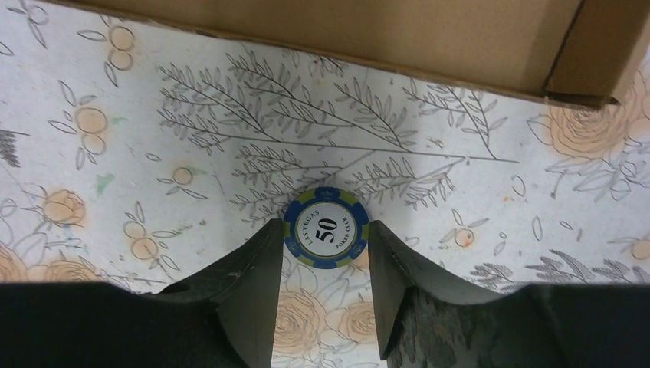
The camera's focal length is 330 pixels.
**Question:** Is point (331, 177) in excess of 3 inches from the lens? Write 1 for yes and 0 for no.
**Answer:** 1

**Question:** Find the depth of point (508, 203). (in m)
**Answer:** Measured from the camera, point (508, 203) is 0.152 metres away.

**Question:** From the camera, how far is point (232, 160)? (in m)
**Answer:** From the viewpoint of this photo, point (232, 160) is 0.144 metres away.

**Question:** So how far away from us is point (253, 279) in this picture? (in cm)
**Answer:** Measured from the camera, point (253, 279) is 9.0 centimetres away.

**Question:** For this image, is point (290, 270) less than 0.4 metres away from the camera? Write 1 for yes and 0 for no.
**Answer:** 1

